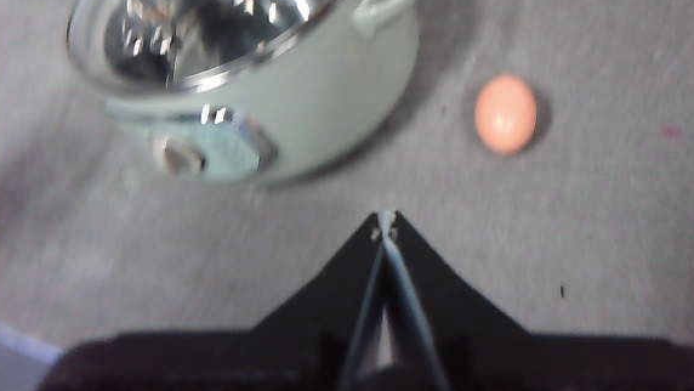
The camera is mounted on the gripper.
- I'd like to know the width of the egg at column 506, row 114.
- Around 4.3 centimeters
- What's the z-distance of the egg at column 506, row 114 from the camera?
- Around 37.2 centimeters
